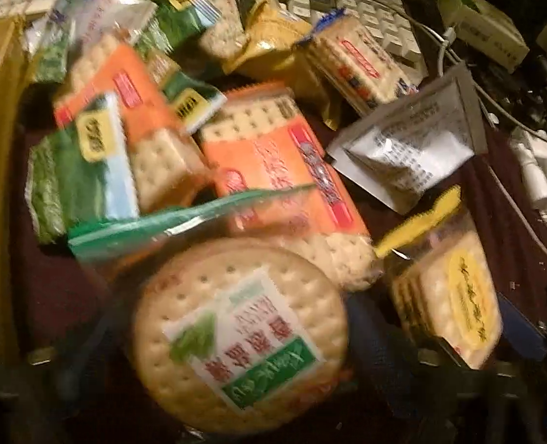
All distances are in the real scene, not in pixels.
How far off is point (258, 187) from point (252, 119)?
37 mm

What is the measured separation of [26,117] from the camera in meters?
0.124

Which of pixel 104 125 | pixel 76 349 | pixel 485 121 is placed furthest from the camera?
pixel 485 121

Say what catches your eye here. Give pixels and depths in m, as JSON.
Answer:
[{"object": "orange cracker packet", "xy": [276, 176], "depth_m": 0.128}, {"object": "round scallion cracker packet", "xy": [238, 328], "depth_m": 0.086}]

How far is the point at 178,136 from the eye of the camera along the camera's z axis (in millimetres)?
104

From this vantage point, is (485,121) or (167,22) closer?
(167,22)

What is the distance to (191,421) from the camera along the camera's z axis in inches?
3.26

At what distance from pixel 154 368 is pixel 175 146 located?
7.6 centimetres

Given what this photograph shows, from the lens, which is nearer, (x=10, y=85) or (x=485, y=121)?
(x=10, y=85)

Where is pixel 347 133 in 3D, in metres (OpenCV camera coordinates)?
(0.034, -0.039, 0.128)

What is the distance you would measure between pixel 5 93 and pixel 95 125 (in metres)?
0.092

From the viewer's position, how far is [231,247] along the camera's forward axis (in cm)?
9.0

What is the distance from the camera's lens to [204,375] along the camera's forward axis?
84 millimetres

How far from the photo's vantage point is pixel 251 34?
5.56 inches

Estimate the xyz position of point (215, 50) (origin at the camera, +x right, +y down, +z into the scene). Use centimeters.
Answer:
(-3.1, -9.9, 15.1)

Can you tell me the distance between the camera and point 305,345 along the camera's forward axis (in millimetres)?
91

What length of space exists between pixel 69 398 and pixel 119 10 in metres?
0.188

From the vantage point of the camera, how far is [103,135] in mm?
92
